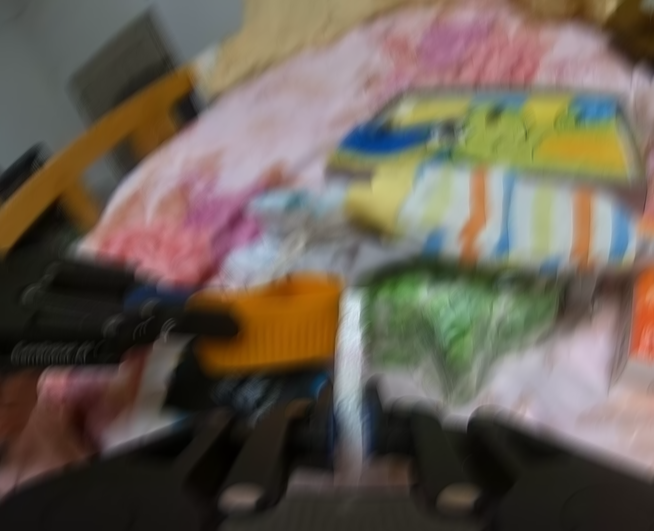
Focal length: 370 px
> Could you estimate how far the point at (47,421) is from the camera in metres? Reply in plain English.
The point at (47,421) appears at a camera distance of 0.242 m.
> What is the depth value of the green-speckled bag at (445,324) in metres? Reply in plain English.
Relative to the camera, the green-speckled bag at (445,324) sits at a depth of 0.203 m.
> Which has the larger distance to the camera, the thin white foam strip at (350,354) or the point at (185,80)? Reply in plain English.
Measured from the camera, the farther of the thin white foam strip at (350,354) and the point at (185,80) is the point at (185,80).
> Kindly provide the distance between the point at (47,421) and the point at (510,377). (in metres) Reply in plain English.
Straight-line distance, the point at (47,421) to the point at (510,377): 0.376 m.
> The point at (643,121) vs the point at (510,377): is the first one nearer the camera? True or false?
false
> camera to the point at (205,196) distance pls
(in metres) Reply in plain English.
The point at (205,196) is at a depth of 0.413 m.
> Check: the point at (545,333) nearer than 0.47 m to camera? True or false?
true
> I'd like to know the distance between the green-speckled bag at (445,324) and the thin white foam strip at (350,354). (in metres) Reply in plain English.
The actual distance between the green-speckled bag at (445,324) and the thin white foam strip at (350,354) is close to 0.095 m.
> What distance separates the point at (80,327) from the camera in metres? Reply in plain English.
The camera is separated from the point at (80,327) by 0.120 m.
